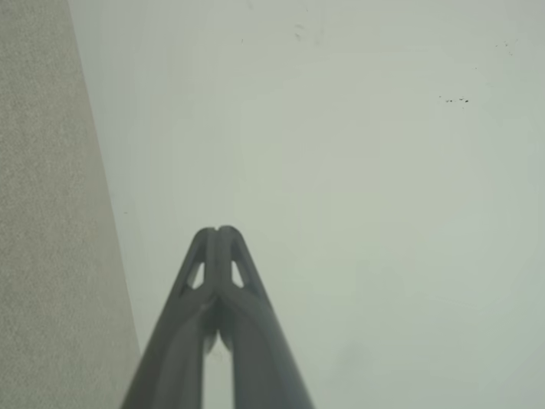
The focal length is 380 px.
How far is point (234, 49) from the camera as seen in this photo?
53.1cm

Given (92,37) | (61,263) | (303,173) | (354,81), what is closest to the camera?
(61,263)

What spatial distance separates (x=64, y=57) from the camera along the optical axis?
28.8cm

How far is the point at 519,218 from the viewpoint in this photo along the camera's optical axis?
73.1cm

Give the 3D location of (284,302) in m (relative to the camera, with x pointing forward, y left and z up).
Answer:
(0.820, -0.024, -0.213)

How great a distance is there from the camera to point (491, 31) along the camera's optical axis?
0.546 m

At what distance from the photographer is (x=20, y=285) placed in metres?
0.222

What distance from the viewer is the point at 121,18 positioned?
491 mm

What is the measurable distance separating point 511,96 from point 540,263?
0.342m

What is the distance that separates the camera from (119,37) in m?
0.504

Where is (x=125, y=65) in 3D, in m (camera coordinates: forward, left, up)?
(0.525, 0.212, 0.201)

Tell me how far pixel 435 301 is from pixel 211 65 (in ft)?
2.150

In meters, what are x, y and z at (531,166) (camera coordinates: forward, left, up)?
(0.672, -0.433, 0.064)

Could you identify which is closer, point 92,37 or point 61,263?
point 61,263

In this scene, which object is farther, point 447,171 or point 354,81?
point 447,171

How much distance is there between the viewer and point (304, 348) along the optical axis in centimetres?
91.0

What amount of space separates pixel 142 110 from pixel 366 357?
29.15 inches

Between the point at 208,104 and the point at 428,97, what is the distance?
1.091 feet

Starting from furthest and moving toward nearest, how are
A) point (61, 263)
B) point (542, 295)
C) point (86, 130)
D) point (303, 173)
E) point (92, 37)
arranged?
point (542, 295)
point (303, 173)
point (92, 37)
point (86, 130)
point (61, 263)

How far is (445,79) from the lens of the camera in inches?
22.87

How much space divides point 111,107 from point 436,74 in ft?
1.594

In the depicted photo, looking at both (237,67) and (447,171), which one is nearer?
(237,67)

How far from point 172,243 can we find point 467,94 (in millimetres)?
553
